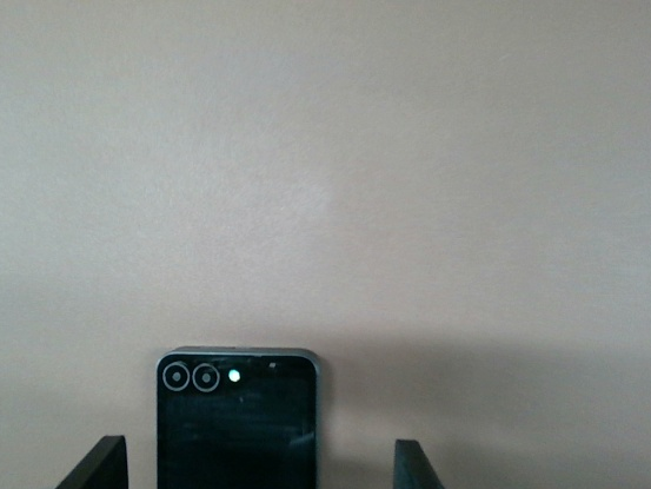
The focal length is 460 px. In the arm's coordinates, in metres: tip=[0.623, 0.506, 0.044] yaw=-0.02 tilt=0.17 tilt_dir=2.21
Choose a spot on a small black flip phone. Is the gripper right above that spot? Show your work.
Small black flip phone: pixel (236, 448)
Where the gripper would land: (276, 426)
Offset right in the picture ≈ -0.018 m
Offset up in the picture ≈ -0.009 m
Picture right, in the arm's axes = (cos(yaw), sin(yaw)) = (cos(-0.02), sin(-0.02)) = (1.000, -0.020)
Picture up, in the arm's axes = (-sin(yaw), cos(yaw)) = (0.020, 1.000)
Move = offset right · picture right + offset up · picture up = -0.018 · (1.000, -0.020) + (-0.009) · (0.020, 1.000) = (-0.018, -0.009) m
Target = tip + move = (0.623, 0.506) + (-0.018, -0.009) = (0.605, 0.497) m
Distance to move = √((-0.018)² + (-0.009)²) = 0.02012 m
Lined up (within 0.02 m)? 0.02012 ≥ 0.02, so no
